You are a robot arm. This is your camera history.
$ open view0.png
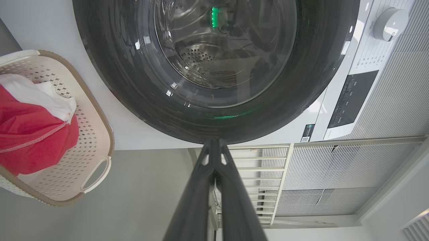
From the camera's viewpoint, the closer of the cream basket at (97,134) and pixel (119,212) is the cream basket at (97,134).
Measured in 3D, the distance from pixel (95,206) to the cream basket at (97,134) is 0.285 meters.
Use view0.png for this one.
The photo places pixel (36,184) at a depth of 0.329 meters.
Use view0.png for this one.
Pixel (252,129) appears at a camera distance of 0.388 meters.
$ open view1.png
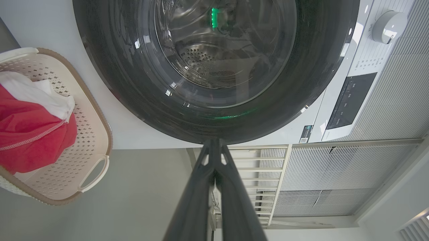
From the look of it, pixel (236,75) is 0.369 meters from the camera.
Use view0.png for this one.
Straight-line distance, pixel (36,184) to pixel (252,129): 0.496 meters.
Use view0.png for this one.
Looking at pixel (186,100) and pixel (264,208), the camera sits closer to pixel (186,100).
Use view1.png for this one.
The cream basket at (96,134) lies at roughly 0.430 meters from the camera.
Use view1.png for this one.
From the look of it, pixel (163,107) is 0.371 meters from the camera.
